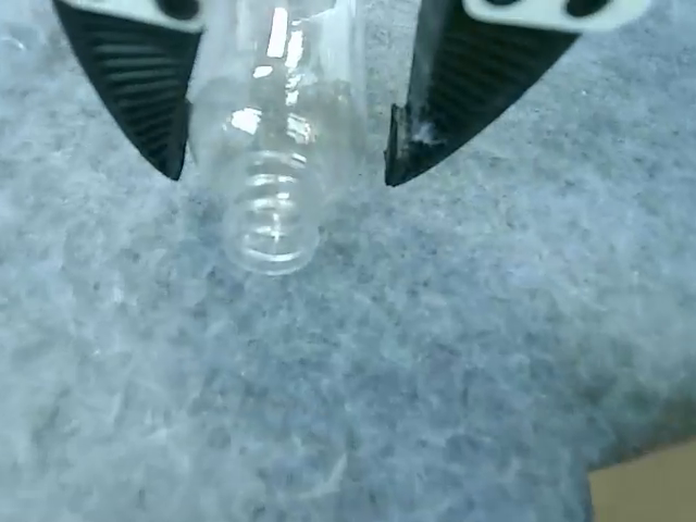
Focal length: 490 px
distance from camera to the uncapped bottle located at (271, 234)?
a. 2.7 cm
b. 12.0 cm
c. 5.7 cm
b. 12.0 cm
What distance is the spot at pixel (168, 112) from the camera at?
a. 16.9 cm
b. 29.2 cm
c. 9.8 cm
c. 9.8 cm
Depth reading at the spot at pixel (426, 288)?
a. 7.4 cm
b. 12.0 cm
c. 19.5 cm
b. 12.0 cm
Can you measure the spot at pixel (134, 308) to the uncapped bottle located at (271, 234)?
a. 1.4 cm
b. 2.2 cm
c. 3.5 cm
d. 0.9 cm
c. 3.5 cm
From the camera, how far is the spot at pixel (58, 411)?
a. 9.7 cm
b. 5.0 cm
a. 9.7 cm
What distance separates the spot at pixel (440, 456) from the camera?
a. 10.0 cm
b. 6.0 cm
a. 10.0 cm
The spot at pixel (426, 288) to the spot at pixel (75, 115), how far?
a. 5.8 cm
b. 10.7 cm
b. 10.7 cm
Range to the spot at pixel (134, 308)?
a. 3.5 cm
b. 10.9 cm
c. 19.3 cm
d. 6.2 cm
b. 10.9 cm
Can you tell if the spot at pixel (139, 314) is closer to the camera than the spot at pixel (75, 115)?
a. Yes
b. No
a. Yes
